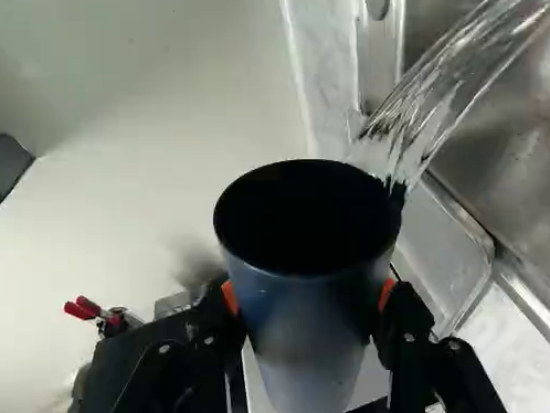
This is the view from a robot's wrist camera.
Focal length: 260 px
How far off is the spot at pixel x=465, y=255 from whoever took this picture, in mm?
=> approximately 261 mm
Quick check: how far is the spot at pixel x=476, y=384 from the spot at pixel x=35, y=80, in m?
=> approximately 0.552 m
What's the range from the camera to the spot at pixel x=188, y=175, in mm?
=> approximately 525 mm
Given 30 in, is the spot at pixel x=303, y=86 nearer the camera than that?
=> yep
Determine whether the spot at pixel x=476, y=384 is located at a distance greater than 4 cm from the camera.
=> yep
